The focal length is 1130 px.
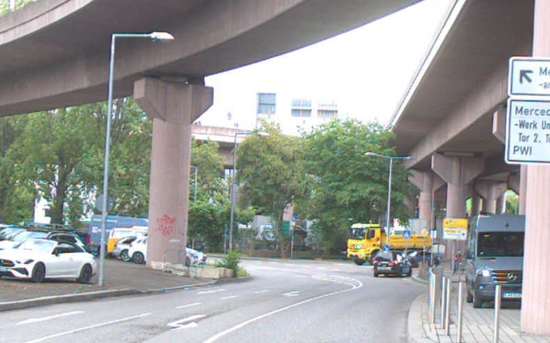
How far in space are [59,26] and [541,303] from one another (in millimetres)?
42329

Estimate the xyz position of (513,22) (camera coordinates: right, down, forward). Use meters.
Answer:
(11.55, -6.85, 54.78)

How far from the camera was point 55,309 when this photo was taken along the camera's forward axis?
94.5 feet

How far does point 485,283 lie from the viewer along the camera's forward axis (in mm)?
30598

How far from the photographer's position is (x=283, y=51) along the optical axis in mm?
49186

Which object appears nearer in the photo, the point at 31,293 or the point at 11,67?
the point at 31,293

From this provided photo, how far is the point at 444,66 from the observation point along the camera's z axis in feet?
237

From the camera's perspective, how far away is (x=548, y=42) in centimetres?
1971

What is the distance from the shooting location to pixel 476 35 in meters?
59.3

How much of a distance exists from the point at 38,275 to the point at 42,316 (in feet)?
39.1

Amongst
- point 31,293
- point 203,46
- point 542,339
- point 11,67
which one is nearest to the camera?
point 542,339

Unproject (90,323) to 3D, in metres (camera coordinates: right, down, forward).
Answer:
(-3.89, 3.05, 23.80)

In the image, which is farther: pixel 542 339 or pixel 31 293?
pixel 31 293

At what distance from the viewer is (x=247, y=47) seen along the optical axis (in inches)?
1889

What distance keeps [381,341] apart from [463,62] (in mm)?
51433

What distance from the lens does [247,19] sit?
1755 inches

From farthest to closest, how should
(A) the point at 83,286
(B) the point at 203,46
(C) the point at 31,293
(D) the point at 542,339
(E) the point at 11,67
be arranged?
1. (E) the point at 11,67
2. (B) the point at 203,46
3. (A) the point at 83,286
4. (C) the point at 31,293
5. (D) the point at 542,339

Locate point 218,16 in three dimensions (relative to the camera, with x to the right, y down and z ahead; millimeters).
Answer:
(-2372, -6221, 48167)

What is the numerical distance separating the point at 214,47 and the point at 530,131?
104 feet

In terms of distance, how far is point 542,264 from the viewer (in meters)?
19.3

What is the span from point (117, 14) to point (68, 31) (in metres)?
6.03

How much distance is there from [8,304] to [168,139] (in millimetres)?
30086

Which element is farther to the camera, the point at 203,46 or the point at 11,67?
the point at 11,67
